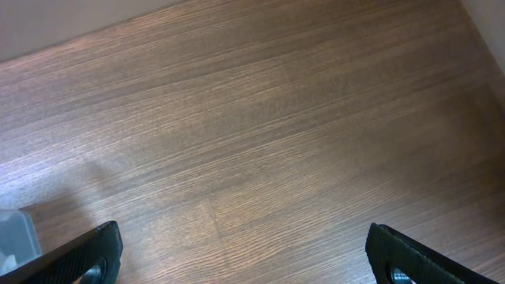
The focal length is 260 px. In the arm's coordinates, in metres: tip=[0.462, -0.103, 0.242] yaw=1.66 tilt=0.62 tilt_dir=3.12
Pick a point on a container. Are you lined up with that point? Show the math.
Container: pixel (16, 237)
Going straight down, the gripper lands at: (236, 202)
Error right in the image ≈ -0.271 m
Error up in the image ≈ -0.043 m
Image right, in the arm's axes = (cos(yaw), sin(yaw)) = (cos(1.66), sin(1.66)) = (-0.089, 0.996)
Image up, in the arm's axes = (-sin(yaw), cos(yaw)) = (-0.996, -0.089)
Move = error right · image right + error up · image up = -0.271 · (-0.089, 0.996) + (-0.043) · (-0.996, -0.089) = (0.067, -0.266) m
New position = tip + move = (0.462, -0.103) + (0.067, -0.266) = (0.529, -0.369) m
Length of the move = √(0.067² + (-0.266)²) = 0.274 m
Lined up (within 0.02 m)? 0.274 ≥ 0.02, so no
